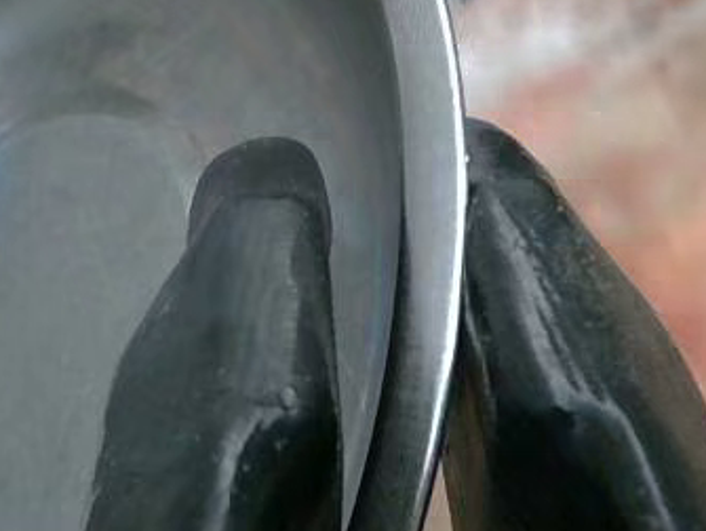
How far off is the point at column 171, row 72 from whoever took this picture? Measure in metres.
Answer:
In this image, the depth of the point at column 171, row 72 is roughly 0.148 metres.
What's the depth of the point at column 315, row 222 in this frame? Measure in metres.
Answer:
Looking through the camera, the point at column 315, row 222 is about 0.078 metres away.
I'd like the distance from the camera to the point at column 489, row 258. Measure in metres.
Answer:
The scene depth at the point at column 489, row 258 is 0.070 metres.
